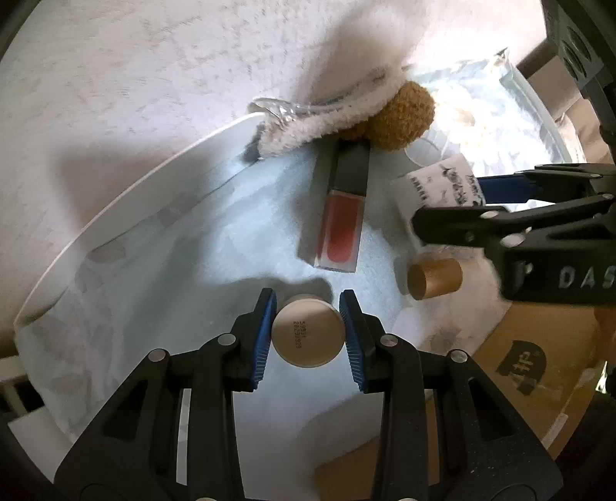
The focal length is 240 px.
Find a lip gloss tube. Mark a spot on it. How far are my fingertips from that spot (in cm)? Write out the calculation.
Where the fingertips would meet: at (307, 309), depth: about 13.1 cm
Lip gloss tube: at (343, 214), depth: about 12.6 cm
Forward = object depth - fingertip depth = 12.6 - 13.1 = -0.5 cm
Right of the fingertips: about 1.9 cm
Down from the fingertips: about -5.3 cm
Straight-line distance = sqrt(forward^2 + right^2 + down^2) = sqrt((-0.5)^2 + 1.9^2 + (-5.3)^2) = 5.7 cm
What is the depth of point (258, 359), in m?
0.078
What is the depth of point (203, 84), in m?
0.081
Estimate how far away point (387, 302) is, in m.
0.147
